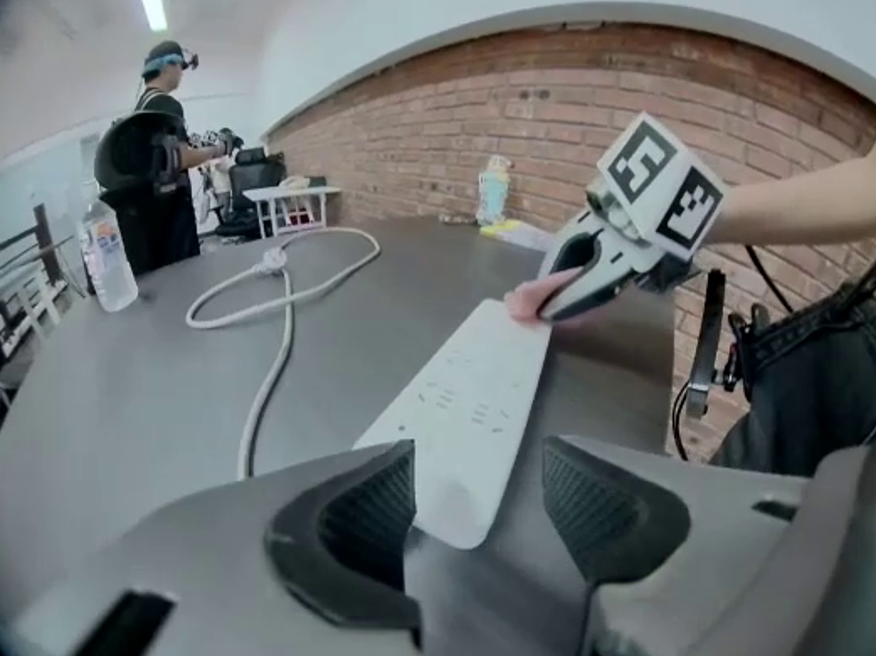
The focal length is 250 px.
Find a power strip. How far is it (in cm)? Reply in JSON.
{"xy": [466, 407], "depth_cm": 16.4}
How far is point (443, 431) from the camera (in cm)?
14.6
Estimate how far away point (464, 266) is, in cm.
47.4
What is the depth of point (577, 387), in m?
0.24
